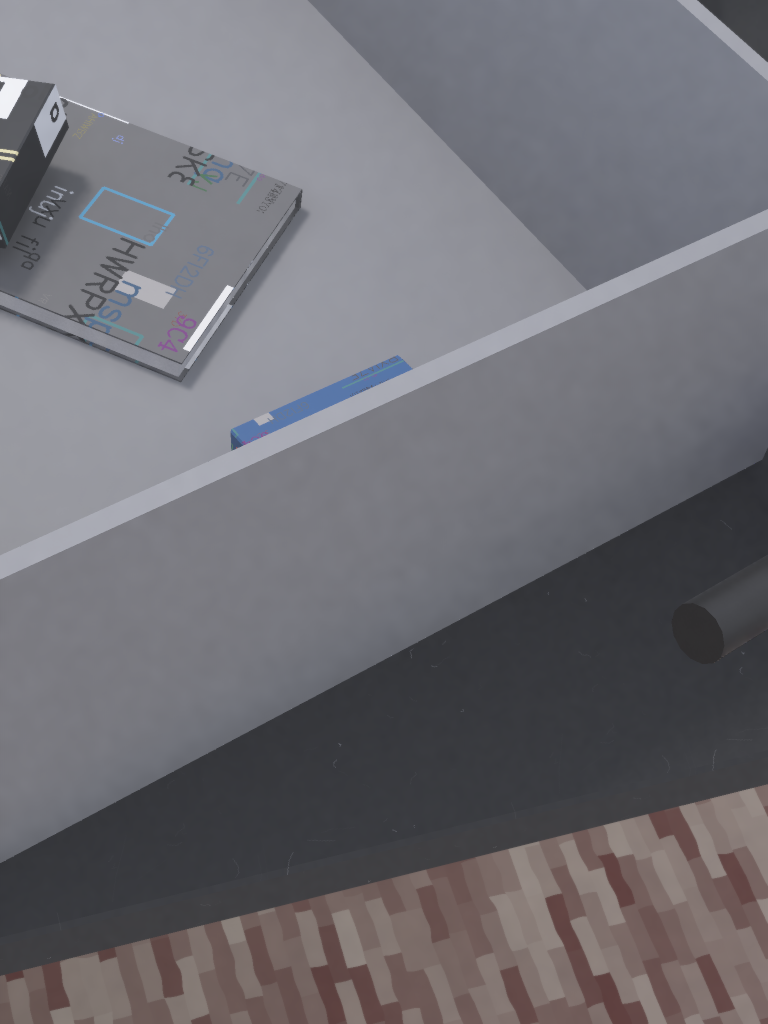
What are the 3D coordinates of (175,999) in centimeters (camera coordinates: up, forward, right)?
(-41.2, 152.3, -17.6)

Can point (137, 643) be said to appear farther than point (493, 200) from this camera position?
No

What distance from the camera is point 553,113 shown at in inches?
31.93

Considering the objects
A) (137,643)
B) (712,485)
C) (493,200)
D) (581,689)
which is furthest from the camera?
(493,200)

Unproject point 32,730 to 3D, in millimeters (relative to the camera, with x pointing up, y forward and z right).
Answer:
(-71, 587, -114)

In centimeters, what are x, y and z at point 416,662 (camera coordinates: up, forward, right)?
(-6.0, 71.4, 1.3)

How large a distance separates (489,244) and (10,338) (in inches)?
9.05

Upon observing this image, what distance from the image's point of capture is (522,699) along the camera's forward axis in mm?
709

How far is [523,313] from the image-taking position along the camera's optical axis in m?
0.832

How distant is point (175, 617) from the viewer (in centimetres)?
58.9

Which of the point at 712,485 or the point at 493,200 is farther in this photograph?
the point at 493,200

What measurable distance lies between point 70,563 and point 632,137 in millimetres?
359

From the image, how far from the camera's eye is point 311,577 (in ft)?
2.051

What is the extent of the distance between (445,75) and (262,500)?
374 millimetres

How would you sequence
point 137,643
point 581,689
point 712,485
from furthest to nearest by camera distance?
point 712,485, point 581,689, point 137,643

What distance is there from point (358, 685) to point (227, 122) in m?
0.324

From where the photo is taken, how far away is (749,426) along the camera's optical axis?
2.500ft

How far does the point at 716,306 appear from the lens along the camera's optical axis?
0.659 m

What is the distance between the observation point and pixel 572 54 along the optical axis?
0.782 metres

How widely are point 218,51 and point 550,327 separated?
15.41 inches

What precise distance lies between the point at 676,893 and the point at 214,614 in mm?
1126

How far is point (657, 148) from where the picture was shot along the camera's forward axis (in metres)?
0.760
